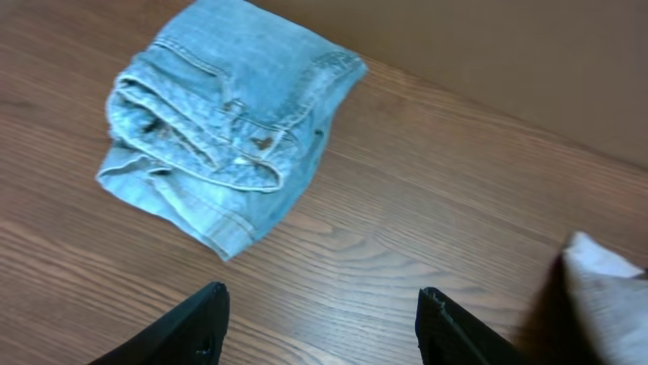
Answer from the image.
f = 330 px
1. Work out how much farther point (381, 24) lies from the camera than point (340, 308) does.
My estimate is 70 mm.
2. Give the range difference of point (357, 42) relative to point (273, 124).
About 87 mm.
3. What is the depth value of point (362, 154)?
Approximately 413 mm.
4. depth of point (112, 103)
Approximately 307 mm.
5. Range to point (174, 172)?
Its depth is about 328 mm.
